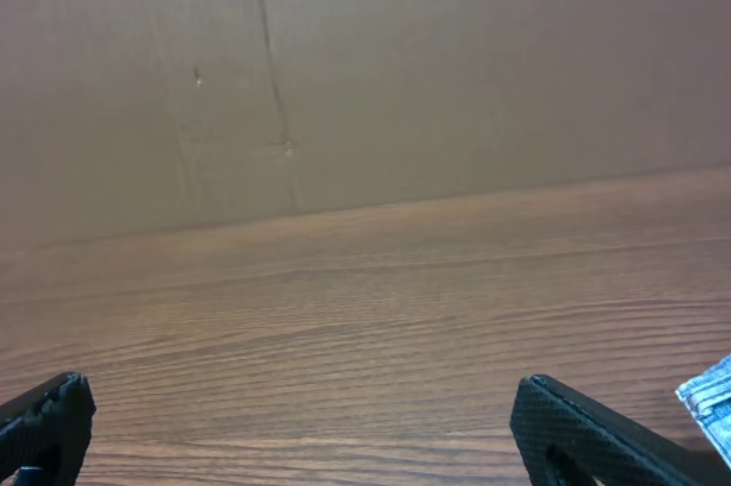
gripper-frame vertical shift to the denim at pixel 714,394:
8.6 cm down
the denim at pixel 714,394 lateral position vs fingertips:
19.3 cm right
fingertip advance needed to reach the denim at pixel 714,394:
9.0 cm
